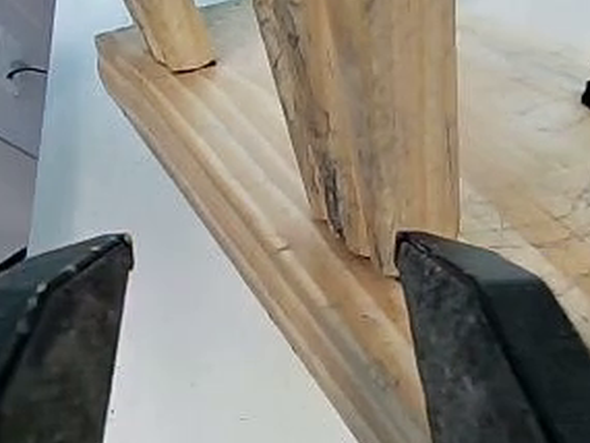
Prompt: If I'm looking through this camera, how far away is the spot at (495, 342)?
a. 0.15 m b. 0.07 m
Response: b

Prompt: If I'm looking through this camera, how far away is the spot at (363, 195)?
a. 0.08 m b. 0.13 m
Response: b

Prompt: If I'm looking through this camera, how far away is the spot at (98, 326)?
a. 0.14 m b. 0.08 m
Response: b

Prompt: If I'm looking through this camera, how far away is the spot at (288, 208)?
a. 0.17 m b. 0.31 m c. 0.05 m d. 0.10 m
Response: a

